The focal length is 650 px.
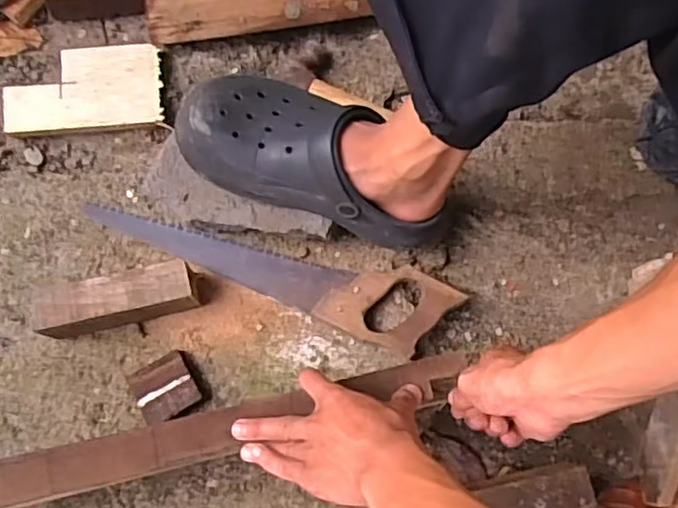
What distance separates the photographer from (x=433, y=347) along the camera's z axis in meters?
0.719

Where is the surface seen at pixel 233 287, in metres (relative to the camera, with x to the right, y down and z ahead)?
(-0.115, 0.037, 0.706)

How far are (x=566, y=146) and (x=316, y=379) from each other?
43.5 centimetres

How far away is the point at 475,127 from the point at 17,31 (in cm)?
58.3

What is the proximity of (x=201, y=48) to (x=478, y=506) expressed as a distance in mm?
626

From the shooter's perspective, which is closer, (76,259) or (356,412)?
(356,412)

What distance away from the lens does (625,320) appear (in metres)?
0.395

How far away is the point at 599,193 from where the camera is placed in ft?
2.466

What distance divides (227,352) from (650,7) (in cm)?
50.4

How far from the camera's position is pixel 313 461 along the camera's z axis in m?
0.489

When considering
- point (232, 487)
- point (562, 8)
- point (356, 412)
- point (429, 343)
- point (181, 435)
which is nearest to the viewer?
point (562, 8)

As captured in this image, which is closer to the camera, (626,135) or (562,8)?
(562,8)

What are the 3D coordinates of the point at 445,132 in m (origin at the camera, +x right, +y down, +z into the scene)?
(0.083, -0.095, 0.502)

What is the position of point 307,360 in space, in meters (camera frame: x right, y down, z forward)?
(-0.033, 0.114, 0.689)

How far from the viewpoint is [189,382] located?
0.659m

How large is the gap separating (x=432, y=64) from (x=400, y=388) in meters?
0.271

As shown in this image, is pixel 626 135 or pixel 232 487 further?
pixel 626 135

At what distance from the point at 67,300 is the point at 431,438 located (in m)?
0.398

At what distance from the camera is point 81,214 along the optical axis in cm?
72.1

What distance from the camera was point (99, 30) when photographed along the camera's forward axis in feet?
2.545

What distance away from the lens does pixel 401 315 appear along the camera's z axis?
2.319 ft

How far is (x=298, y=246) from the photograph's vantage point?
0.715 metres

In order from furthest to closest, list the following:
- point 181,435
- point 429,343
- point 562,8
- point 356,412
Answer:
point 429,343 > point 181,435 > point 356,412 > point 562,8
